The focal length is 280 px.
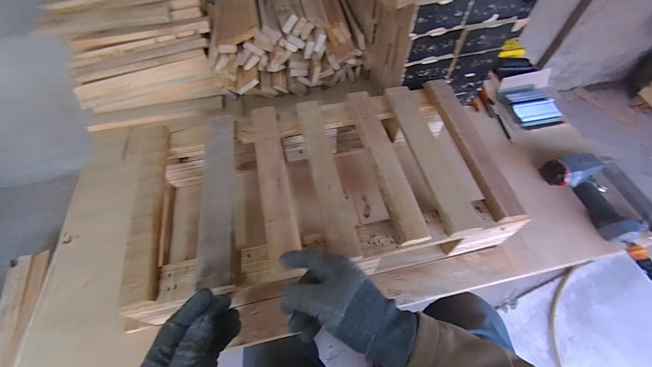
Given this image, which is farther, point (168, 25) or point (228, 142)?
point (168, 25)

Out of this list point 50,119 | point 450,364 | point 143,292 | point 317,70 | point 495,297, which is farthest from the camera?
point 50,119

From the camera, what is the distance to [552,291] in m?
1.04

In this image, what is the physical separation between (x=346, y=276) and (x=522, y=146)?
62.0 centimetres

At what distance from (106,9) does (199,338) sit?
2.949ft

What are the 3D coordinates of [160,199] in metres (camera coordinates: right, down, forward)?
(-0.282, 0.027, 0.471)

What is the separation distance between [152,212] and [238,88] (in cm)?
39.8

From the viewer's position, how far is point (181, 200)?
2.003 ft

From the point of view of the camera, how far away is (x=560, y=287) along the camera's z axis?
104.5 centimetres

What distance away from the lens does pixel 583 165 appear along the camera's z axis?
0.59 meters

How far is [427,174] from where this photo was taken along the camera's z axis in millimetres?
498

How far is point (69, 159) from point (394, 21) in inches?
63.95

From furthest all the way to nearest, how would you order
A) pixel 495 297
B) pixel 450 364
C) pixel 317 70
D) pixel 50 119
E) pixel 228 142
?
pixel 50 119, pixel 495 297, pixel 317 70, pixel 228 142, pixel 450 364

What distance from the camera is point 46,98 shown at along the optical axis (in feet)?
3.77

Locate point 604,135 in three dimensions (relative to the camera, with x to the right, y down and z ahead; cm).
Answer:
(148.3, -25.8, 147.2)

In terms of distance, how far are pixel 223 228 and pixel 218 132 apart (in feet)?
0.67

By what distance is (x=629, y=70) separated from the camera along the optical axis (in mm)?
1423

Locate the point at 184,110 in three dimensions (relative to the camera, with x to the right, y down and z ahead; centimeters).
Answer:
(-40.5, -21.1, 79.3)

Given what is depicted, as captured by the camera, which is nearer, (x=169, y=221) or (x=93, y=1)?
(x=169, y=221)

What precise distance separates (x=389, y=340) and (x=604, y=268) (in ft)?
4.33

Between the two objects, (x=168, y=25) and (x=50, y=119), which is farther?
(x=50, y=119)

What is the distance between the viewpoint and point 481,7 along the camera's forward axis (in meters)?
0.53

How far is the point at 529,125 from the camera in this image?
0.70m
